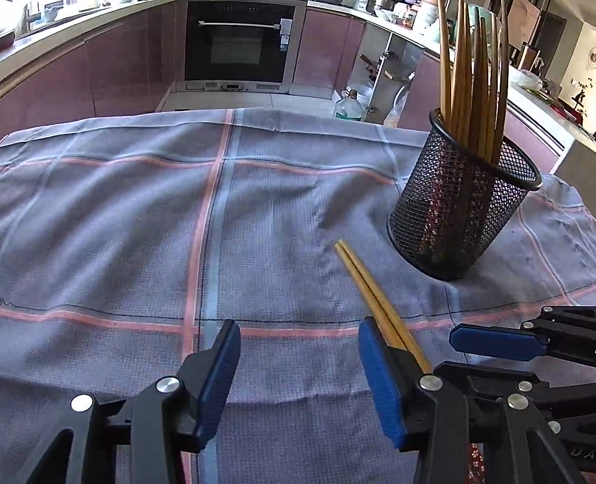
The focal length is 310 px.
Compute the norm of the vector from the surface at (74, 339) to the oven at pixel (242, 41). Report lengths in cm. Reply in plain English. Going straight from the surface at (74, 339) to the oven at pixel (242, 41) covers 231.3cm.
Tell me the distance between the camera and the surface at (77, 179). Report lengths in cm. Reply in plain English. The surface at (77, 179) is at a depth of 20.3cm.
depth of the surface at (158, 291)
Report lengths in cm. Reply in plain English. From the lens, the surface at (158, 291) is about 16.1cm away.
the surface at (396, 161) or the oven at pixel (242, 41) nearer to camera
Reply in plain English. Between the surface at (396, 161) and the oven at pixel (242, 41), the one more in the foreground is the surface at (396, 161).
